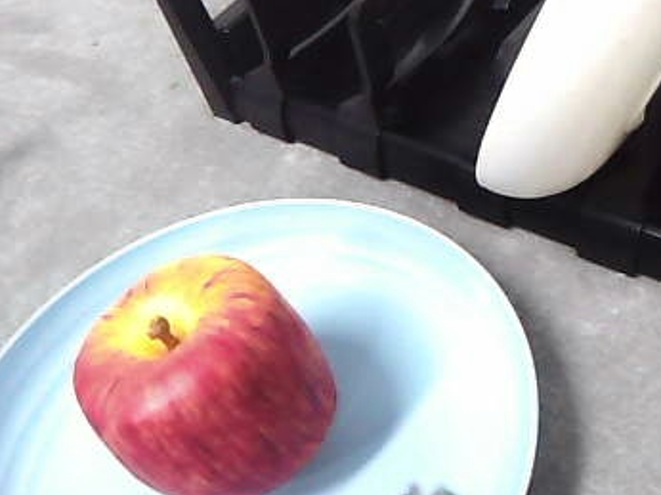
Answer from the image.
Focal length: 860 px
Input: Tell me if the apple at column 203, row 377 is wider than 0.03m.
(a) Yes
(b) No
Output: a
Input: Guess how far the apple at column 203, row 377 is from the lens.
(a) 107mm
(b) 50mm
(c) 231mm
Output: c
